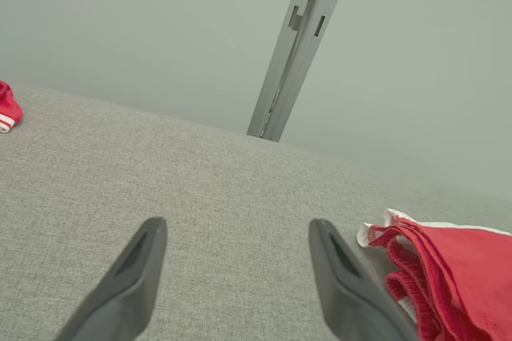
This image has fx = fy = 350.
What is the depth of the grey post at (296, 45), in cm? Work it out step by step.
Real size ≈ 7.7 cm
Edges: (277, 39), (315, 52)
Apparent size = √((315 − 277)² + (52 − 39)²) = 40 px
Depth = focal length × real size / apparent size = 350 × 7.7 / 40 = 67.4 cm
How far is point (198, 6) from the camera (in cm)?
60.5
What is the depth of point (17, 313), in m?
0.177
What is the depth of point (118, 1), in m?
0.591
